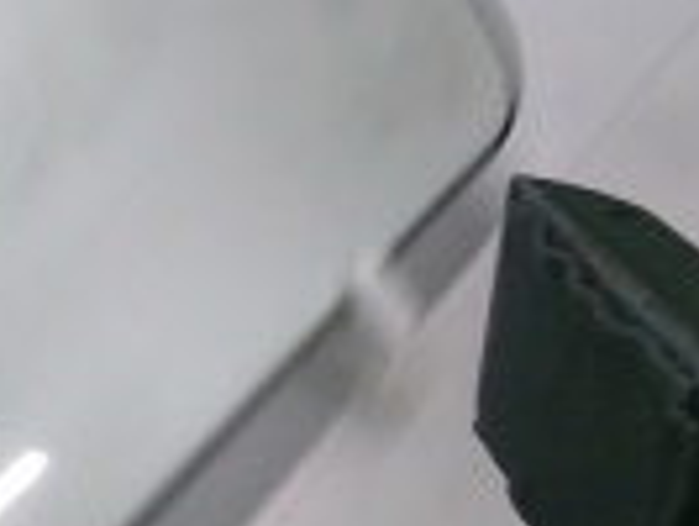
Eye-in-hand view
(1) If I'm looking through this camera, how far away is the spot at x=664, y=118? Round it.
Solution: 42 cm
(2) the spot at x=2, y=355 vs the spot at x=296, y=523, which is further away
Solution: the spot at x=296, y=523
(3) Depth-wise, which is further back, the spot at x=239, y=7 or the spot at x=28, y=249?
Solution: the spot at x=239, y=7
